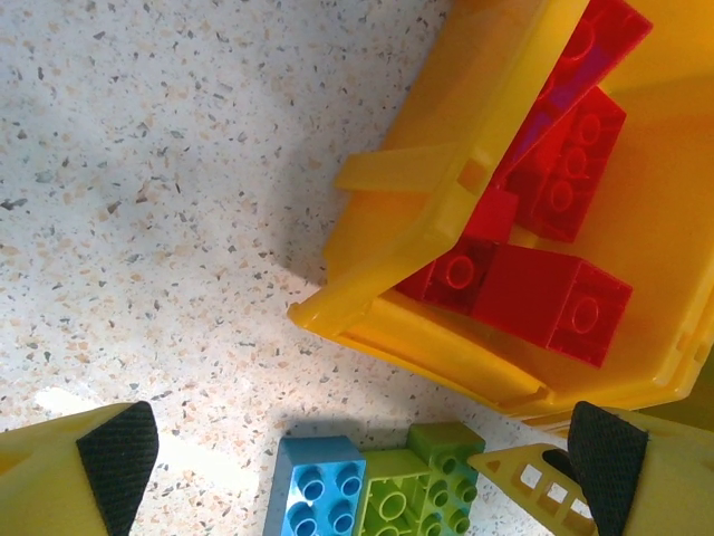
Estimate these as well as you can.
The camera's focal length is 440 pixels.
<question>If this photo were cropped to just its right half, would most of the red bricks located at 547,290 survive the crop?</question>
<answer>Yes.</answer>
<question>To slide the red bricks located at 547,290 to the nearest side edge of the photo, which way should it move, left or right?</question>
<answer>Right.</answer>
